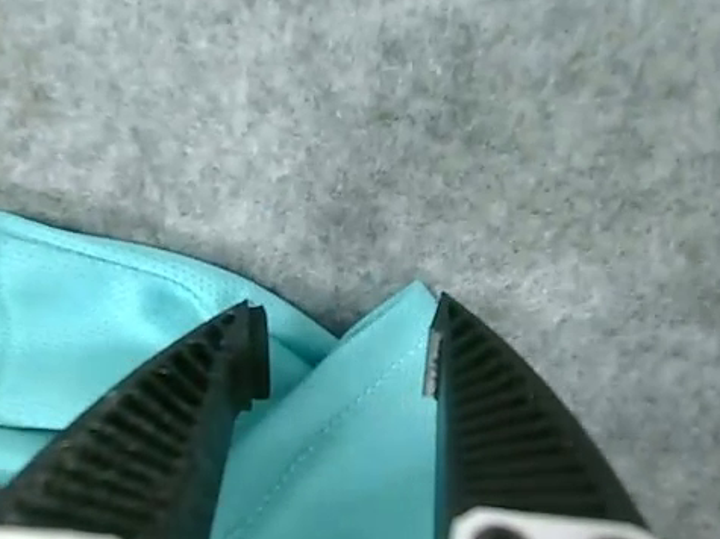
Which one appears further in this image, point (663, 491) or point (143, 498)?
point (663, 491)

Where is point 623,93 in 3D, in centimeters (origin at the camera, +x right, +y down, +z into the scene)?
(4.8, -3.3, 12.9)

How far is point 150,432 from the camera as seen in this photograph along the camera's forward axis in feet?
0.320

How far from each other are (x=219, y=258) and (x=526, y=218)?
0.062 meters

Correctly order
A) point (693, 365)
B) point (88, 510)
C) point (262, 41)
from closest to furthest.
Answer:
point (88, 510) < point (262, 41) < point (693, 365)

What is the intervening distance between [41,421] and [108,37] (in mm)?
77

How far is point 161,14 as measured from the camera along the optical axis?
123 mm

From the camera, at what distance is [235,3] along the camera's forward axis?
0.403 ft

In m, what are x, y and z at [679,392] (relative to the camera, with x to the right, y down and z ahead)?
(0.066, 0.025, 0.151)

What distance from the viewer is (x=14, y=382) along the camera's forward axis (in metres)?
0.134

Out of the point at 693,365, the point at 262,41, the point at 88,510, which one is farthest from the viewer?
the point at 693,365

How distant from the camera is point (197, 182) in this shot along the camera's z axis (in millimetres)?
134

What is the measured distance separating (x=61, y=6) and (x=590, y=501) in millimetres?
118

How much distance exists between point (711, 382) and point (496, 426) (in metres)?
0.073

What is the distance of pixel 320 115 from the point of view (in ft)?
0.426

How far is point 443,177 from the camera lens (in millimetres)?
134

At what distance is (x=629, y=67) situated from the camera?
0.419 feet

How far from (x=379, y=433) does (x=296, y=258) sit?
1.54 inches

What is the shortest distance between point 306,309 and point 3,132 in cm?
7.0

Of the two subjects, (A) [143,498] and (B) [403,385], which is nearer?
(A) [143,498]

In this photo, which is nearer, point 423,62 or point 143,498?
point 143,498

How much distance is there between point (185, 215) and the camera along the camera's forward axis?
0.448 feet

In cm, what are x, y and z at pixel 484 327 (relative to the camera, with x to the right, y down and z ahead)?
(2.1, 1.0, 12.2)
